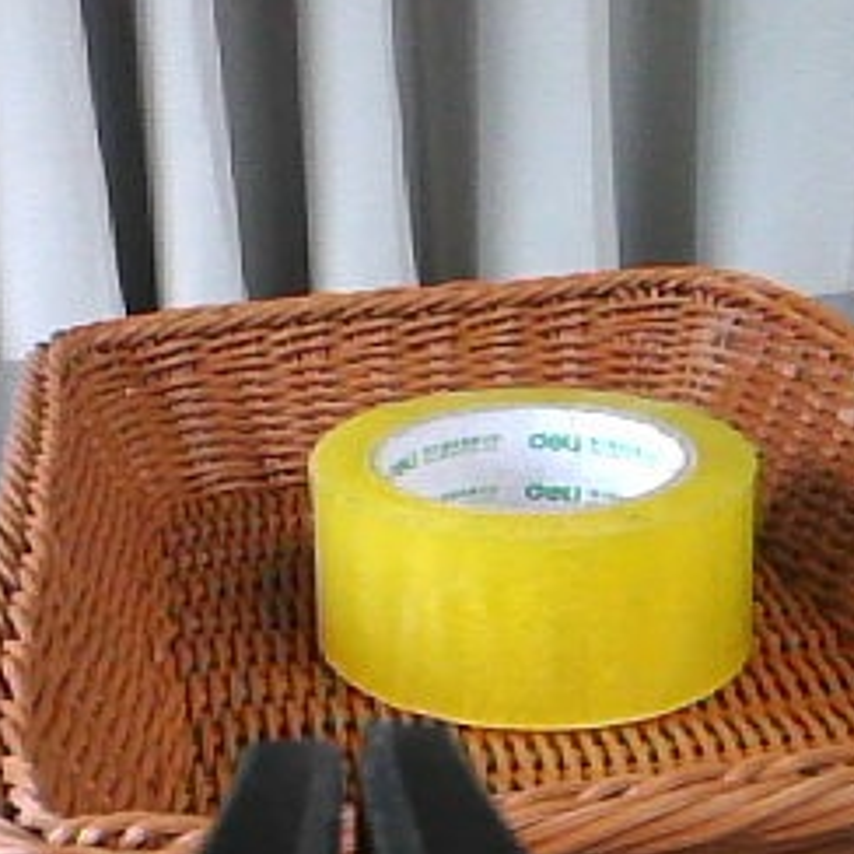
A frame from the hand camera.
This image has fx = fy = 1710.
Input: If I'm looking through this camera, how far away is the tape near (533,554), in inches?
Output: 14.9 inches
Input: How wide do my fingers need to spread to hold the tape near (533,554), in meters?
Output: 0.103 meters
